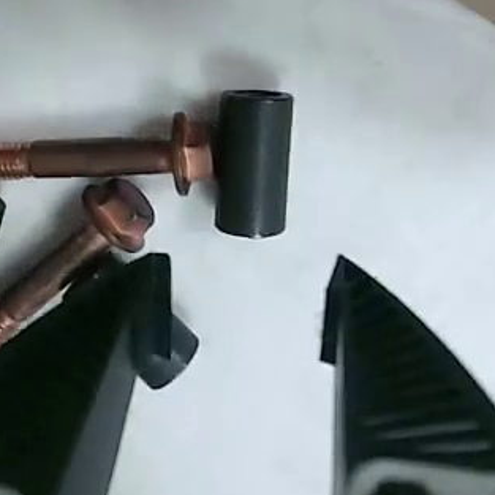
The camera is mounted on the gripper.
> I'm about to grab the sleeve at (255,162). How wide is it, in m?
0.018 meters.
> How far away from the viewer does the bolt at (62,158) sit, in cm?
17.4 centimeters.
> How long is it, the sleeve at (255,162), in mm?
35 millimeters.
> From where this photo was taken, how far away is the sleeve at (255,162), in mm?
169 millimeters.
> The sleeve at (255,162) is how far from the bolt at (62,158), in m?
0.047 meters.
